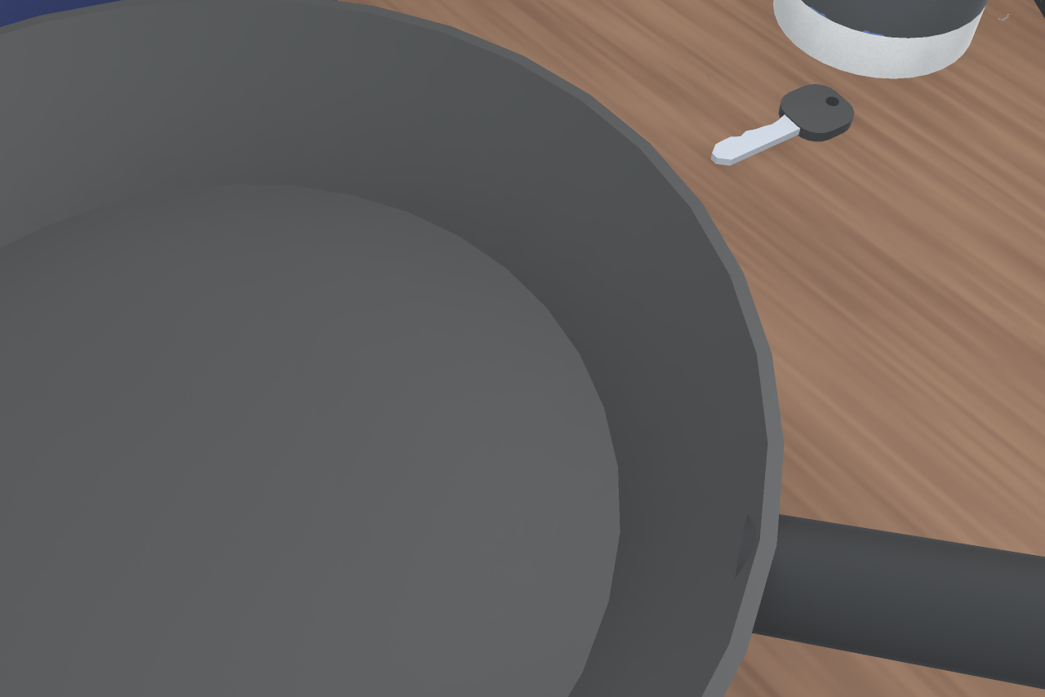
How much is the distance from the point at 102,439 to the point at 642,335, in centimeters? Leave out the unit.
Answer:
12
which of the point at 102,439 and the key at 797,117 does the camera see from farther away
Answer:
key at 797,117
Estimate how far from the lens the point at 283,459 is. I need it in centimeters. Leave out the unit.
Answer:
26
Depth-wise, the point at 758,409 or the point at 850,73: which comes first?
Answer:
point at 758,409
